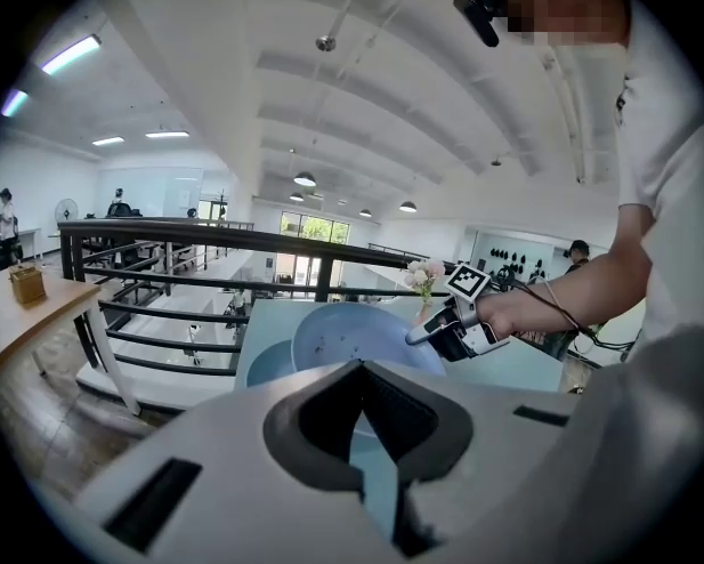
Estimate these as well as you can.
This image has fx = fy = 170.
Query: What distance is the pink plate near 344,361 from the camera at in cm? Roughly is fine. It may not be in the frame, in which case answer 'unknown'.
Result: unknown
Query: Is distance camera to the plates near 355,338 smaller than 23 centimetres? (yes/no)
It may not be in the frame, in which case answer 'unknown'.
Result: no
